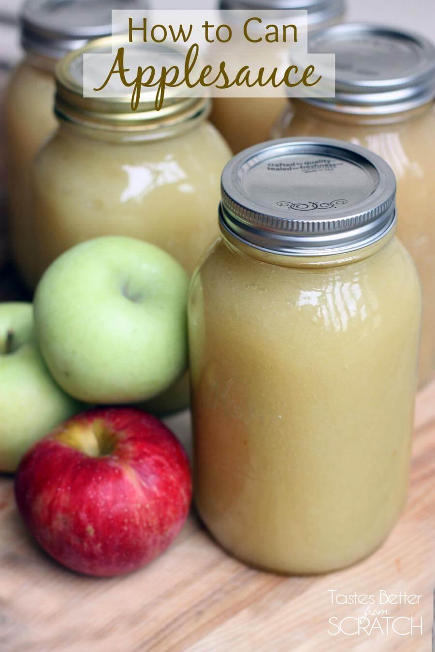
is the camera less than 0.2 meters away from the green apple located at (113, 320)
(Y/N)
N

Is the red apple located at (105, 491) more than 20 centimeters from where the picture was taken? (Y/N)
Y

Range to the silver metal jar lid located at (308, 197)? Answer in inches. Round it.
Looks like 20 inches.

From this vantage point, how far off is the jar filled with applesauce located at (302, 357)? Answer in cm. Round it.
The camera is 49 centimeters from the jar filled with applesauce located at (302, 357).

